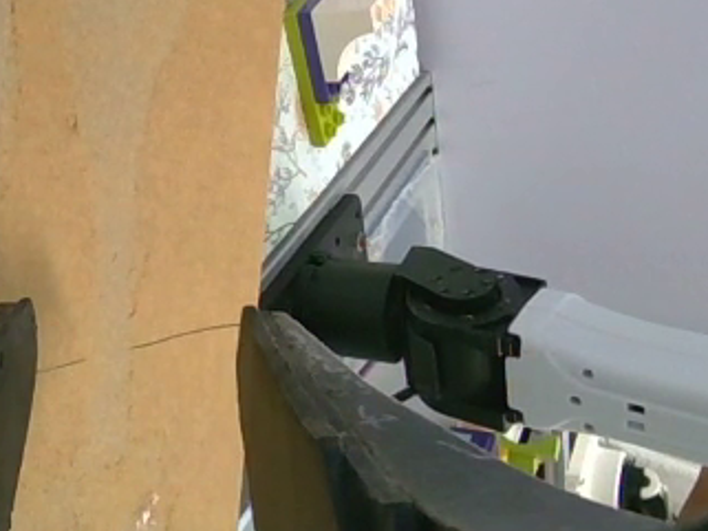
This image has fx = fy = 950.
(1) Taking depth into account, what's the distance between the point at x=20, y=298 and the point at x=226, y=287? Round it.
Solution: I'd say 0.07 m.
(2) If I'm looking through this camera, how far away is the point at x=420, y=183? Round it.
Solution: About 0.86 m.
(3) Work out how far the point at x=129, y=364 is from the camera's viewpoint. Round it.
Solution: Close to 0.17 m.
